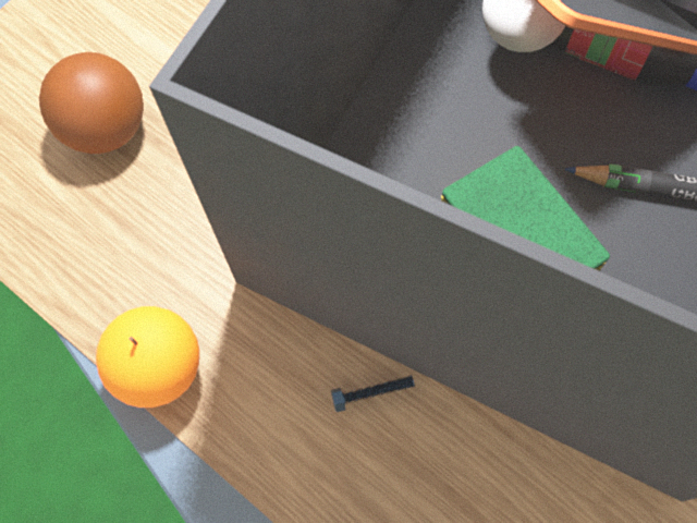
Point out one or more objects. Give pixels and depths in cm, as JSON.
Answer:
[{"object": "ball", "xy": [90, 102], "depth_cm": 49.5}, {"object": "bolt", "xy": [369, 391], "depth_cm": 47.3}]

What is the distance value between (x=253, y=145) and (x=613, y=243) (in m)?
0.295

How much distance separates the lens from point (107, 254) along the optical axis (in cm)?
52.1

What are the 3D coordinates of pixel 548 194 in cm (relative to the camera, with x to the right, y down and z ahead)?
(12.6, -4.2, 49.5)

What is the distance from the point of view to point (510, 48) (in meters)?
0.520

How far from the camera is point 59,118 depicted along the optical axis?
499 mm

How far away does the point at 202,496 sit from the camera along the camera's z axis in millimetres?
463

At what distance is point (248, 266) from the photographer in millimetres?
463

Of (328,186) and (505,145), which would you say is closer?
(328,186)

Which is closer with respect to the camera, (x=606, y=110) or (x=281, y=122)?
(x=281, y=122)

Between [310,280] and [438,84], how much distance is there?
21.0 cm

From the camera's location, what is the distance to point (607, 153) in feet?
1.764

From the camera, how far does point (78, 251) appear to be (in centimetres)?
52.2

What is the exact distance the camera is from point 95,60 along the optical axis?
50.3cm

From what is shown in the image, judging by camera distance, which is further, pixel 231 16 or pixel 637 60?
pixel 637 60

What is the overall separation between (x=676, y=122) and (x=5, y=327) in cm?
124.4

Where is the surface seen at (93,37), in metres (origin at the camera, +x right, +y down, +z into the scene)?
(-0.191, -0.168, 0.587)

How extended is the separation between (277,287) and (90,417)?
100.9cm
